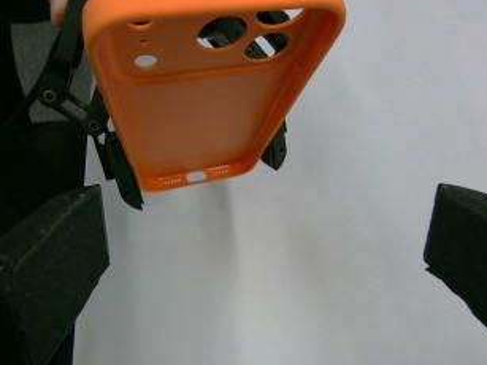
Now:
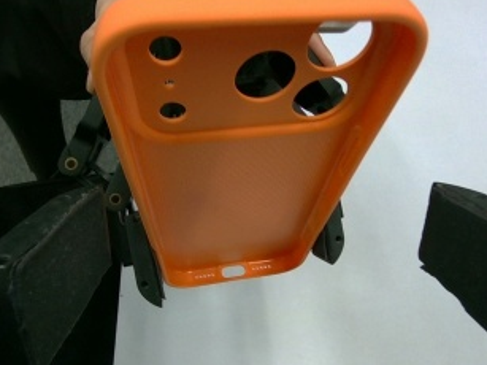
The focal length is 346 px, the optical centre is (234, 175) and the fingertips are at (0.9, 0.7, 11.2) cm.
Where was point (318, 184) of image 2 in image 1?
[265, 110]
